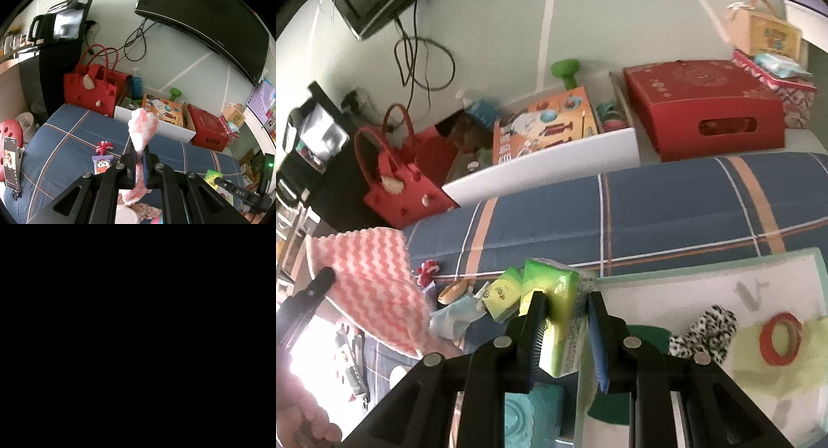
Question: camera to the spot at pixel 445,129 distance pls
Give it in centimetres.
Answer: 52.0

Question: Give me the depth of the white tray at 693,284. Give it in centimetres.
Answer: 21.4

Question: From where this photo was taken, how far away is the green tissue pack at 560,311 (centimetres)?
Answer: 11.4

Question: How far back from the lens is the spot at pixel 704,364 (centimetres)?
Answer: 5.7

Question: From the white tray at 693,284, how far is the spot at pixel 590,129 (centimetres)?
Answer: 32.7

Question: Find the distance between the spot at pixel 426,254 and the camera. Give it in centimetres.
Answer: 42.5

